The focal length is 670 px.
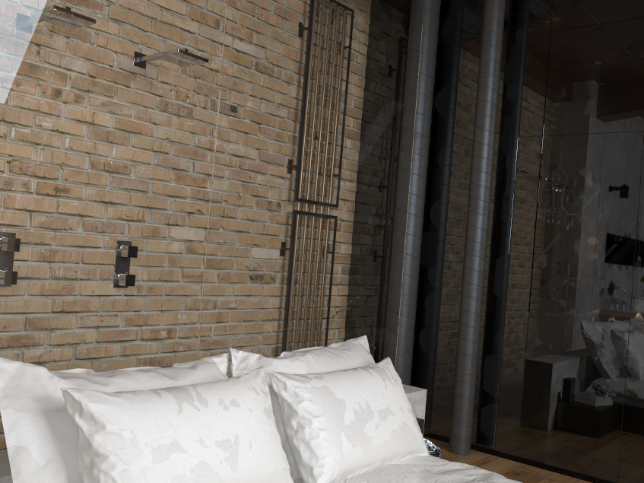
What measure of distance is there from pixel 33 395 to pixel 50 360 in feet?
1.14

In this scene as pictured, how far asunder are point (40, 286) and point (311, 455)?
1.04 m

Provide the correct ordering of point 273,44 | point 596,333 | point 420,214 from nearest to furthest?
point 273,44 < point 596,333 < point 420,214

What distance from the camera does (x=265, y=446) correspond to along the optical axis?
6.72 feet

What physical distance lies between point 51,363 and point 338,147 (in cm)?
165

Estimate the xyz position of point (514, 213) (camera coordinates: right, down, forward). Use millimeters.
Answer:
(1216, -178, 4260)

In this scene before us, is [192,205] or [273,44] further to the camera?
[273,44]

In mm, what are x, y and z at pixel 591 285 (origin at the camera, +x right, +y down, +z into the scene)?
(1571, 257, 3932)

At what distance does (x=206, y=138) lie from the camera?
8.51ft

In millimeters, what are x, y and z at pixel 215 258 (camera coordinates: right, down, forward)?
(-420, 69, 2661)

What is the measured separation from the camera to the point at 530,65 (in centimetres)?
426

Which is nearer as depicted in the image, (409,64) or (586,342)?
(409,64)

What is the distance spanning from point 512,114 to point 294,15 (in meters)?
1.93

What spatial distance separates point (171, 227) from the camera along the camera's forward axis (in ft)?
8.17

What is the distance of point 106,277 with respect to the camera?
229 cm

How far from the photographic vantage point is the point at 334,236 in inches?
127

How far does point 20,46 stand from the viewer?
2026 millimetres

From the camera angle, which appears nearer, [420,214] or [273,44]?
[273,44]

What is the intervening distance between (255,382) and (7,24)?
132 cm

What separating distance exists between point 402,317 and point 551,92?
66.9 inches

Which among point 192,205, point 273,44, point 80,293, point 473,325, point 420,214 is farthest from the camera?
point 420,214

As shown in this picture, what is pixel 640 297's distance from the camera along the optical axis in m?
3.76

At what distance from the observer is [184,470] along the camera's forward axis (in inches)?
70.7
